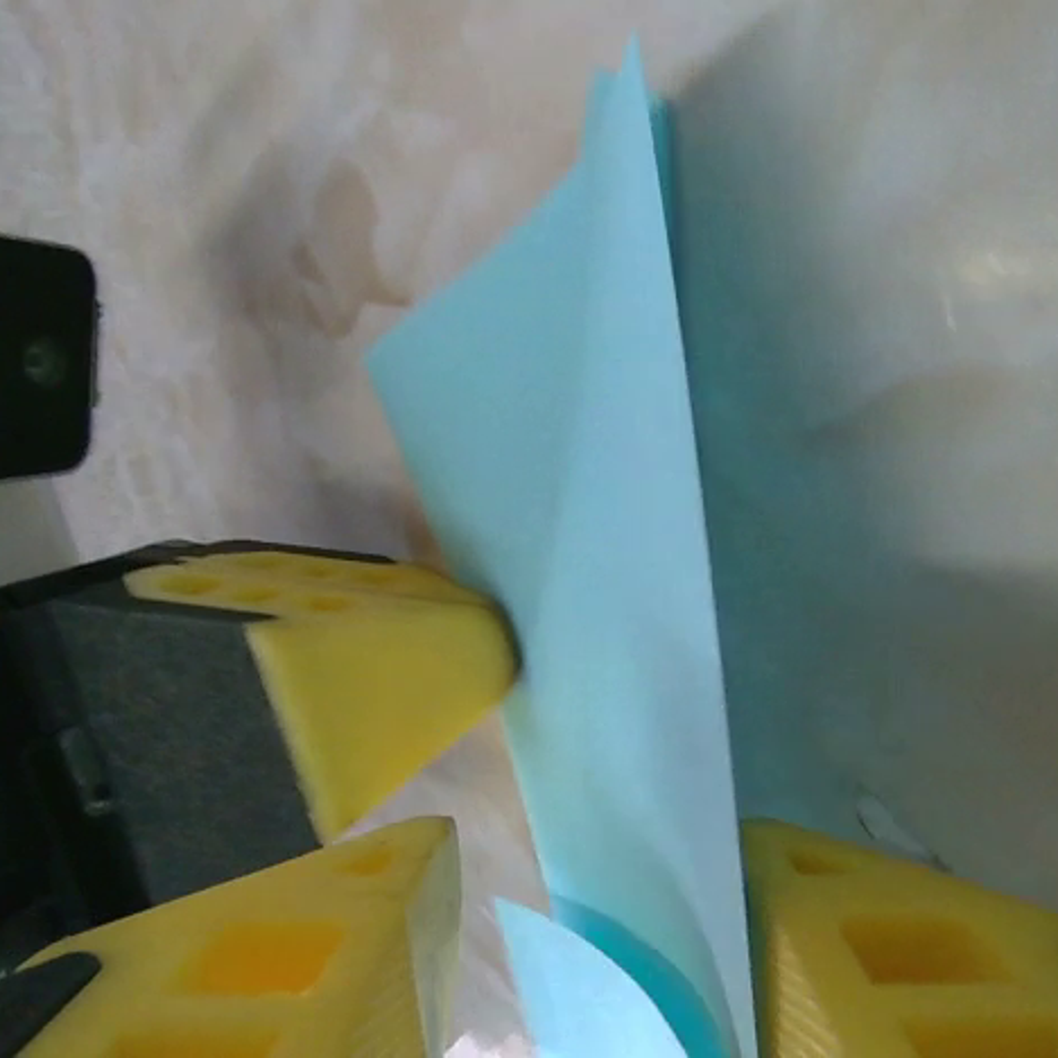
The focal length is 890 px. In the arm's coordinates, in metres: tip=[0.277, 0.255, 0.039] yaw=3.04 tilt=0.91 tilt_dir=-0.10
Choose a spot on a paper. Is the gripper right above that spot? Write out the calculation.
Paper: at (532, 380)
Spot straight below the gripper: (774, 749)
Offset right in the image ~ -0.045 m
Offset up in the image ~ 0.038 m
Image right, in the arm's axes = (cos(yaw), sin(yaw)) = (cos(3.04), sin(3.04)) = (-0.995, 0.101)
Image up, in the arm's axes = (-sin(yaw), cos(yaw)) = (-0.101, -0.995)
Move = offset right * image right + offset up * image up = -0.045 * (-0.995, 0.101) + 0.038 * (-0.101, -0.995) = (0.041, -0.042) m
Goal = tip + move = (0.277, 0.255) + (0.041, -0.042) = (0.318, 0.213) m
Length of the move = sqrt(0.041**2 + (-0.042)**2) = 0.059 m
Lined up (within 0.02 m)? 0.059 >= 0.02, so no
